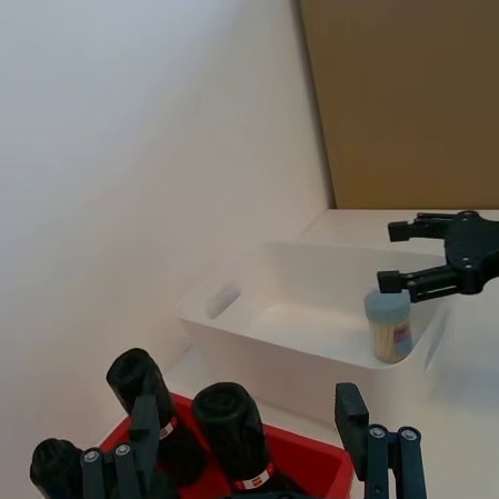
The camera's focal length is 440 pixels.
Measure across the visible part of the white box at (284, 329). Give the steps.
Physical span ≈ 27.7 cm
Opposite edges: (181, 319), (437, 345)
Span in pixels = √((437 - 181)² + (345 - 319)²) = 257 px
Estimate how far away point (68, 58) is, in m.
0.483
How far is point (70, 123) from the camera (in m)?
0.491
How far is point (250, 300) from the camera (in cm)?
65.7
